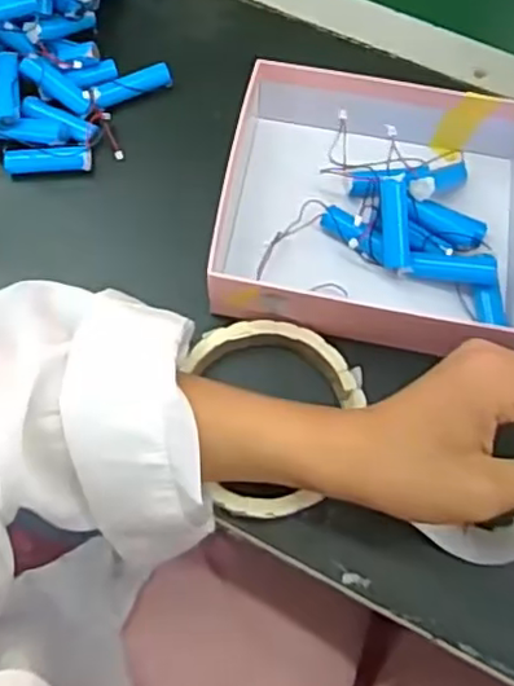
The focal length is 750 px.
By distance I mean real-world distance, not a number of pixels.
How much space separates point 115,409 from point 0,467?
52 millimetres

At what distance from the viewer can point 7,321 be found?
1.175ft

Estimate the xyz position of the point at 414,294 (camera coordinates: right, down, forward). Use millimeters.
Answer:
(86, -28, 415)

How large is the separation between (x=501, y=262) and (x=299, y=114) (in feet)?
0.48

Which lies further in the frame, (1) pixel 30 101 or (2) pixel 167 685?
(2) pixel 167 685

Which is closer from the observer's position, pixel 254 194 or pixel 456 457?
pixel 456 457

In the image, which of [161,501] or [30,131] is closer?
[161,501]

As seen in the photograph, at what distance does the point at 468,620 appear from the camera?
37.4 centimetres

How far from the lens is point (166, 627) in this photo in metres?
0.53

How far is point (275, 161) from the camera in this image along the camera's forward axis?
44.5cm

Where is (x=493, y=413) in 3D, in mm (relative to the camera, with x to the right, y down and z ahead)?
(89, 25, 296)

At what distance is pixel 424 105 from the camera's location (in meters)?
0.41

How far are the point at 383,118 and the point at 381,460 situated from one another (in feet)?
0.69

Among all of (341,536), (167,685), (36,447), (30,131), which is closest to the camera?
(36,447)

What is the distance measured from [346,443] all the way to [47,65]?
281 mm

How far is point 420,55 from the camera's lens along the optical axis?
474 millimetres

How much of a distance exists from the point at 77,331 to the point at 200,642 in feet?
0.87

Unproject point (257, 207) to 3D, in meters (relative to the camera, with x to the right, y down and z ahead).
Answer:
(0.000, -0.080, 0.435)

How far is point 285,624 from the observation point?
532mm

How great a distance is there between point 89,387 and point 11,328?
5.5cm

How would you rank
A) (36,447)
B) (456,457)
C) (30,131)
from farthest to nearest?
(30,131) > (36,447) > (456,457)

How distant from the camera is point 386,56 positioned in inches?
18.35

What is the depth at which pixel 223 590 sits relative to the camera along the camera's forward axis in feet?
1.75
